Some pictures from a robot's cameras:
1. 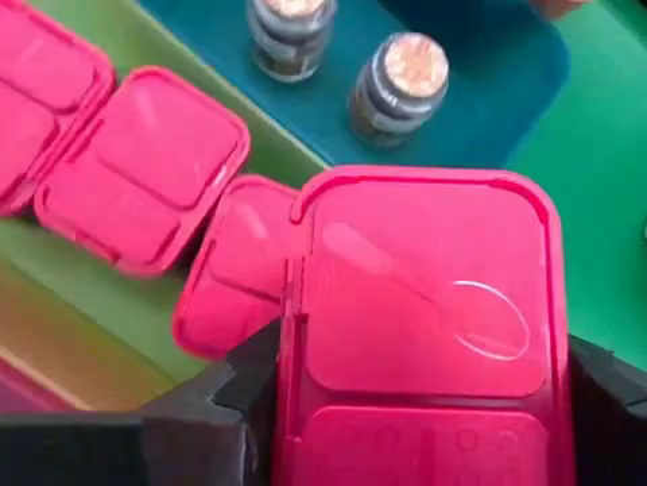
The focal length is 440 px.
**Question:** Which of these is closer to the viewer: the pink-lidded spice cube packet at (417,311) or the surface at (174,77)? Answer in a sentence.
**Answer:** In this photo, of the pink-lidded spice cube packet at (417,311) and the surface at (174,77), the one closer to the camera is the pink-lidded spice cube packet at (417,311).

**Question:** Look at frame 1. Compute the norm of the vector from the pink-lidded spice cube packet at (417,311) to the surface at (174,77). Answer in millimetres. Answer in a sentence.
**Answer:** Measured point to point, the pink-lidded spice cube packet at (417,311) and the surface at (174,77) are 124 mm apart.

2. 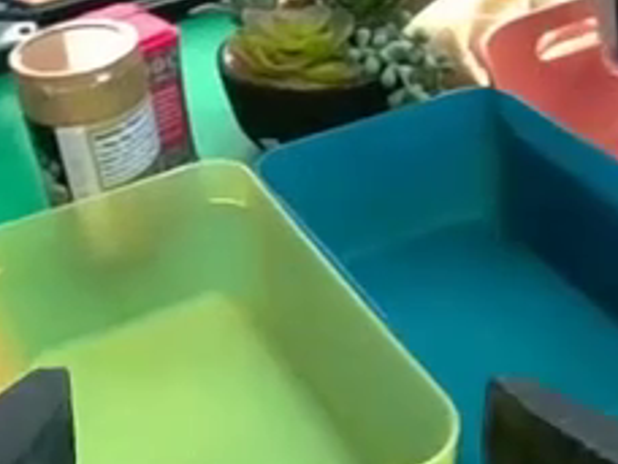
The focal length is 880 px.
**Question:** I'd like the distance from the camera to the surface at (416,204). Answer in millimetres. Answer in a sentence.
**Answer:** The surface at (416,204) has a depth from the camera of 431 mm.

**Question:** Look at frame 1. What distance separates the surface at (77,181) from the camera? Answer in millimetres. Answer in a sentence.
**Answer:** The distance from the camera to the surface at (77,181) is 146 mm.

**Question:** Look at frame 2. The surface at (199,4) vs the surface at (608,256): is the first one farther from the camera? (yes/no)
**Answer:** yes

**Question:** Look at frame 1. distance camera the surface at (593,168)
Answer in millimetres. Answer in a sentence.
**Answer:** The distance between the lens and the surface at (593,168) is 276 mm.

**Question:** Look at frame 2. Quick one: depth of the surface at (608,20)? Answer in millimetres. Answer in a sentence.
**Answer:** Along the camera's viewing axis, the surface at (608,20) is 404 mm out.

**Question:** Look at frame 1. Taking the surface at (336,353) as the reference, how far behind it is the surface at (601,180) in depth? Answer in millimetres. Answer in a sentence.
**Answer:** The depth of the surface at (601,180) exceeds that of the surface at (336,353) by 207 mm.

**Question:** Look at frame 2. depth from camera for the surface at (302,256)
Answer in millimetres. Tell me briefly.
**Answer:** The surface at (302,256) sits 338 mm from the camera.

